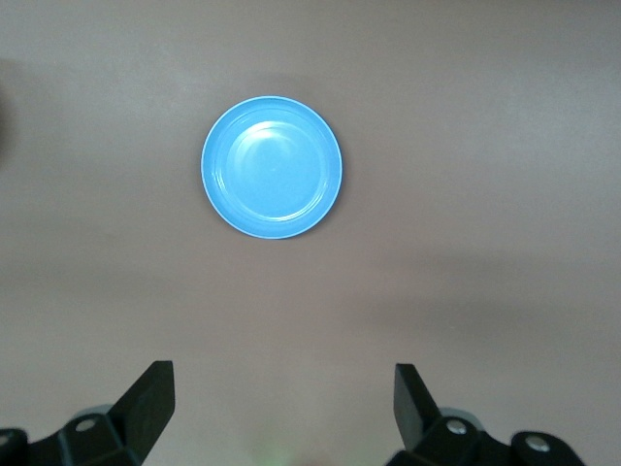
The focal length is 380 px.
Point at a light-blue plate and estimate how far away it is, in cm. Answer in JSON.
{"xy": [270, 164], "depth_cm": 54.4}
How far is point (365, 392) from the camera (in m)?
0.623
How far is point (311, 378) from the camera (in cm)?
62.0
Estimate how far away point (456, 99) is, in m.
0.529
